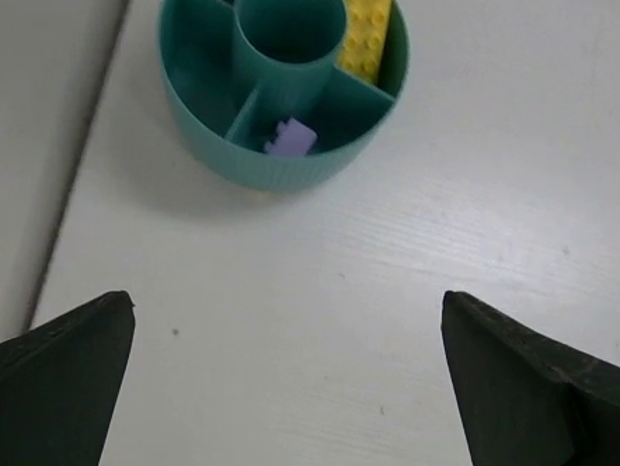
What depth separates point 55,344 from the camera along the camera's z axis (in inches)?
4.11

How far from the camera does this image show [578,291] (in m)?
0.423

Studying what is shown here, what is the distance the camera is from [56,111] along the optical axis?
38.6 centimetres

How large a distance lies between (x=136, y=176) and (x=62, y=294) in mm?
94

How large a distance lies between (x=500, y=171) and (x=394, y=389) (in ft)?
0.615

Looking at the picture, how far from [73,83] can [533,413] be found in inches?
15.41

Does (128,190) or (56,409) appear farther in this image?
(128,190)

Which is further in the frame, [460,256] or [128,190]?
[460,256]

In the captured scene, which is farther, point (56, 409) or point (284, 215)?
point (284, 215)

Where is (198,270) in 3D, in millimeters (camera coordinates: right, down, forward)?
(-77, 26, 379)

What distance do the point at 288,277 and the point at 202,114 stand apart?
12.8cm

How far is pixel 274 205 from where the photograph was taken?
0.397 meters

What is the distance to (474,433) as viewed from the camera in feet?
0.396

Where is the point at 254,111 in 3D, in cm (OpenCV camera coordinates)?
(-3.3, -7.3, 33.1)

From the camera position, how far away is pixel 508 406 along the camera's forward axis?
100mm

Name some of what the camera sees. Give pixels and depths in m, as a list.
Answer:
- yellow brick (365,21): 0.334 m
- bowl (219,150): 0.319 m

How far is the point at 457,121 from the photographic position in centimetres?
43.5

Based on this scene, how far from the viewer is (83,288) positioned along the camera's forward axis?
0.364 metres
